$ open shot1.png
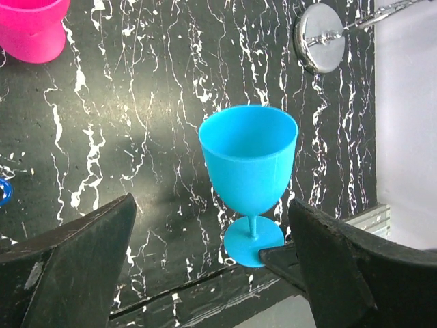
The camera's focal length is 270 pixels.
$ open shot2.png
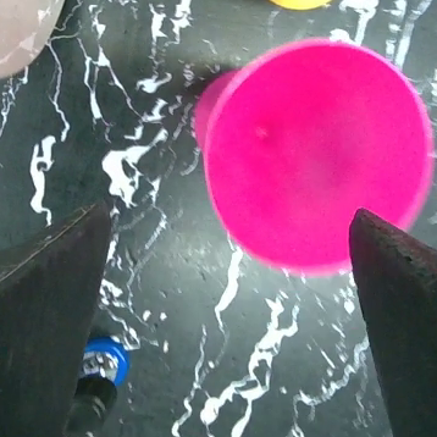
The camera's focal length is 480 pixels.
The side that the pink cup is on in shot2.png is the right.
